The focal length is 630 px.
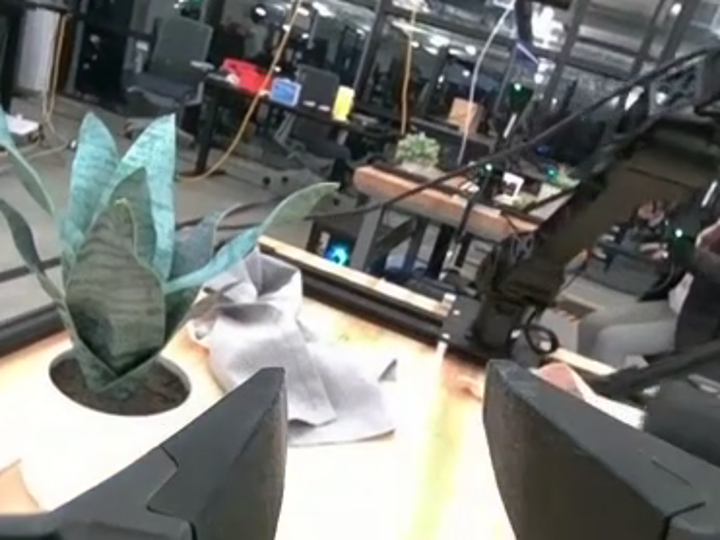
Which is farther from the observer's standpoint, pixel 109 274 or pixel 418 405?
pixel 418 405

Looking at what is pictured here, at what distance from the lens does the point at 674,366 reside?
2.521ft

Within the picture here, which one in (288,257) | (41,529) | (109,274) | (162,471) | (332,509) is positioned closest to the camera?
(41,529)

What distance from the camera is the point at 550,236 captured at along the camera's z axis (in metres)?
0.660

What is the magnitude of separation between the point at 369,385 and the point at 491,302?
0.856ft

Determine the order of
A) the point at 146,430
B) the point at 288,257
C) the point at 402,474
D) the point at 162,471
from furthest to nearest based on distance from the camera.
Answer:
the point at 288,257 > the point at 402,474 > the point at 146,430 > the point at 162,471

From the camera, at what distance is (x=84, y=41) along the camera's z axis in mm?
4596

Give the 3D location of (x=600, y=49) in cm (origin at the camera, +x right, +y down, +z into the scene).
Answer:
(147.6, -135.5, 396.3)

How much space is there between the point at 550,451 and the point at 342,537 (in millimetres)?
367

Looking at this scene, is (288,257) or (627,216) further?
(288,257)

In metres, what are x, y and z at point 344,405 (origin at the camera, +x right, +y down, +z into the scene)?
(-0.014, 0.119, 0.553)

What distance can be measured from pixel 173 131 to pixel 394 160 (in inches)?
79.36

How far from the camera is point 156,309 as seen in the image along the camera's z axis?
0.330 m

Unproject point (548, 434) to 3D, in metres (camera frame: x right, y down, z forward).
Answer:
(0.024, 0.021, 0.081)

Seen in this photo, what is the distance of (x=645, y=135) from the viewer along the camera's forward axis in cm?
51.5

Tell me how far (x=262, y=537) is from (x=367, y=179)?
6.665ft

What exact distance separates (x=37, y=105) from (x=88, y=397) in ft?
14.068

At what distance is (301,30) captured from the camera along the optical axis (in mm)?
4349

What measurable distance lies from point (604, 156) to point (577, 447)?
538 mm

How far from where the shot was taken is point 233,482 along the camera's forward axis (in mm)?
68

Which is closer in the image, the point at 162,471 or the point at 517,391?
the point at 162,471

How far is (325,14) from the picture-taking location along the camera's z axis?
4302 mm

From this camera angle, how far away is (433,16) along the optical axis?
164.10 inches
